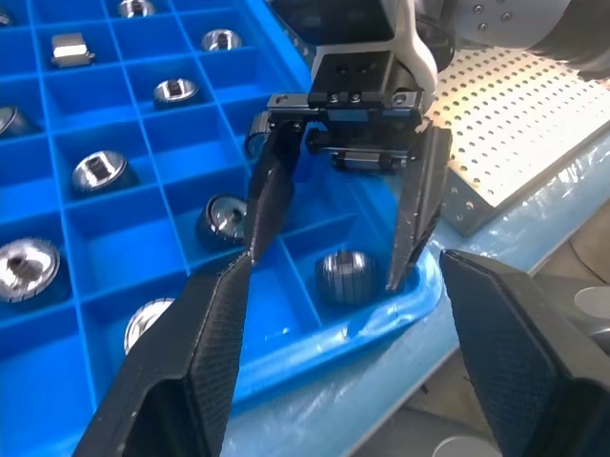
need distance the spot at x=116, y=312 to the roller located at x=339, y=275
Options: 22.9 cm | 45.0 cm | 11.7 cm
11.7 cm
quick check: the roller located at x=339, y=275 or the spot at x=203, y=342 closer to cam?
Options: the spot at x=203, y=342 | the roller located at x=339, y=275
the spot at x=203, y=342
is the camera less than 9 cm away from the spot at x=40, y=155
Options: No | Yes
No
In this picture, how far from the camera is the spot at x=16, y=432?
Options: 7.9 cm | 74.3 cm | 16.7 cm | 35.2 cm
16.7 cm
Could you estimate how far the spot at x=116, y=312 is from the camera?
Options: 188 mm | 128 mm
188 mm
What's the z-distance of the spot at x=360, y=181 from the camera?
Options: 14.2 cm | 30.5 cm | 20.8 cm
20.8 cm
